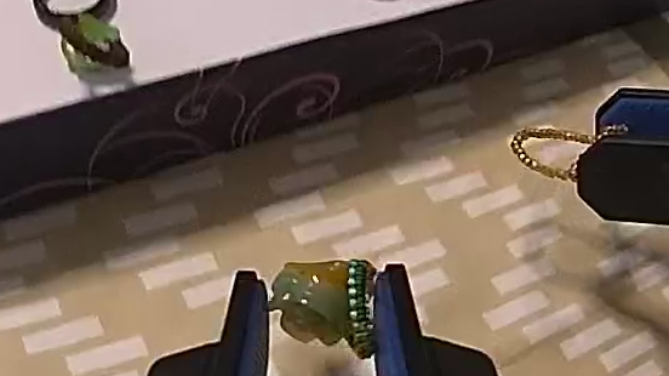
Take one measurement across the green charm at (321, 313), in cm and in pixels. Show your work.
True size: about 1.4 cm
Edges: (321, 343), (323, 261)
Size in pixels = sqrt((323 - 321)^2 + (343 - 261)^2) = 82 px
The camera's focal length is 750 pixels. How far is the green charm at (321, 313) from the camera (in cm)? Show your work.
Distance = focal length * true size / size in pixels = 750 * 1.4 / 82 = 12.8 cm
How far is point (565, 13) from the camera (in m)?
0.20
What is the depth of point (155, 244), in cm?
15.7
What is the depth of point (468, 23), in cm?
18.4
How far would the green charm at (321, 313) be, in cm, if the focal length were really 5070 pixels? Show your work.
Distance = focal length * true size / size in pixels = 5070 * 1.4 / 82 = 86.6 cm
